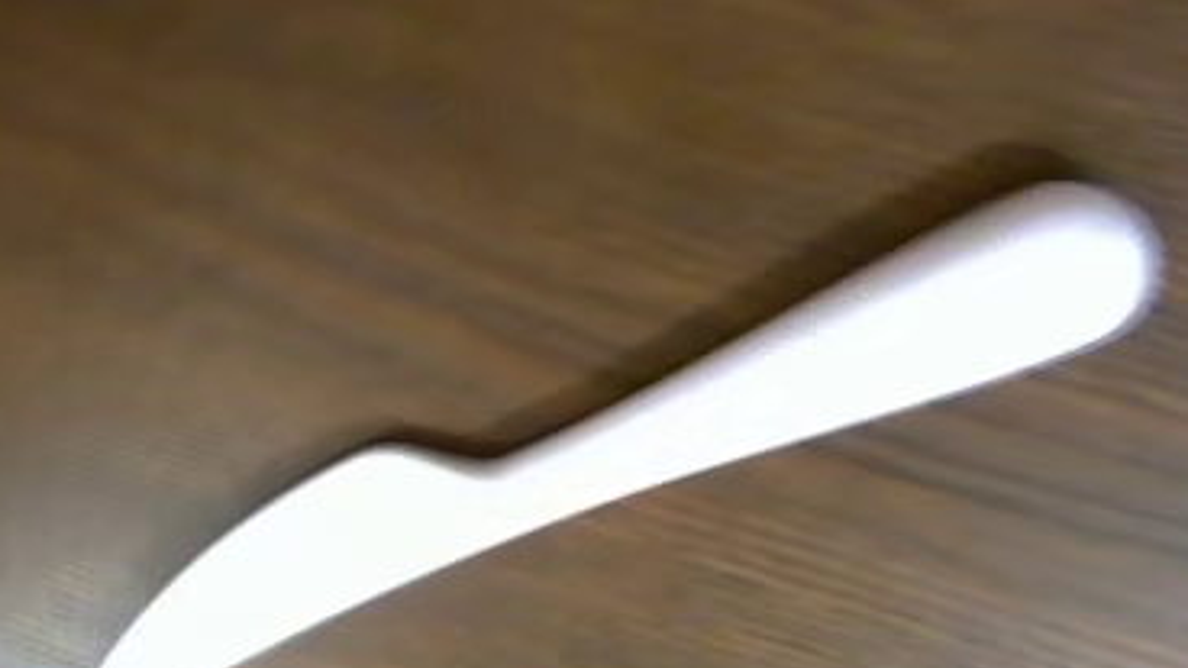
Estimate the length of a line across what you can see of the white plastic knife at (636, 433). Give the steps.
Physical size ≈ 17.0 cm
Endpoints: (123, 636), (1151, 231)
Size in the image = √((1151 − 123)² + (636 − 231)²) = 1105 px
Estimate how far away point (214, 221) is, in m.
0.165
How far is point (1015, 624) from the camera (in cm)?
15.3
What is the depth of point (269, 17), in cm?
15.6
